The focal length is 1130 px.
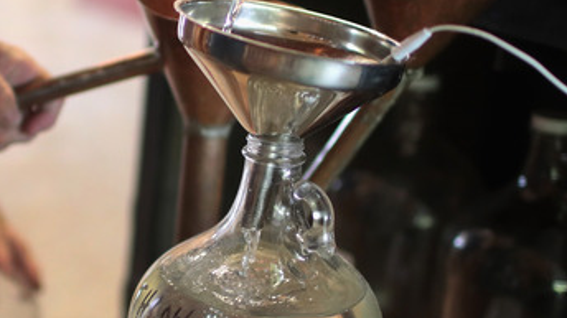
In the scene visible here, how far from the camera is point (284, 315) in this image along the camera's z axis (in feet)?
2.18

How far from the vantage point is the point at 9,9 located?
397 centimetres

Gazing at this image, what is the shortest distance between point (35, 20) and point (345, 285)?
332 centimetres

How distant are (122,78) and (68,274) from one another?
1.26 m

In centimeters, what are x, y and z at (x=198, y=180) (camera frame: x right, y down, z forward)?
(-7, 2, 87)

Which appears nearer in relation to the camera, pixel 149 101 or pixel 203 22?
pixel 203 22

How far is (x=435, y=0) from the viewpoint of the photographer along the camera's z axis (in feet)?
2.55

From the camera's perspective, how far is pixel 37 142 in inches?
109

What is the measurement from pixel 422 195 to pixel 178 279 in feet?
1.71

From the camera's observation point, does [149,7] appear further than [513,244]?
No

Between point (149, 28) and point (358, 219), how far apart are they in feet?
1.26

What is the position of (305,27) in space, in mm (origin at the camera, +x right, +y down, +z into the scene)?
(14, -85, 728)

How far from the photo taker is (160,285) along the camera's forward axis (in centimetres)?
70

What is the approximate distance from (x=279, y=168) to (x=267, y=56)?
10 centimetres

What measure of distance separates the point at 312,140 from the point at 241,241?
481 millimetres

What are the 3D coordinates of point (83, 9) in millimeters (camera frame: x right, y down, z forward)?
(-740, -555, 4124)

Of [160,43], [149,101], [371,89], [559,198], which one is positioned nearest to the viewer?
[371,89]

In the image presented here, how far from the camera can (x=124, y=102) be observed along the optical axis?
3152mm

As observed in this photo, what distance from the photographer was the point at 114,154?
277 cm

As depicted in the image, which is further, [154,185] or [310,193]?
[154,185]

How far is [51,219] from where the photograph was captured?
2.33 m

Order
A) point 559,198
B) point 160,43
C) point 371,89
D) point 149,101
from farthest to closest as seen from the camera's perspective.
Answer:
1. point 149,101
2. point 559,198
3. point 160,43
4. point 371,89

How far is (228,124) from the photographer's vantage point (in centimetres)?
86
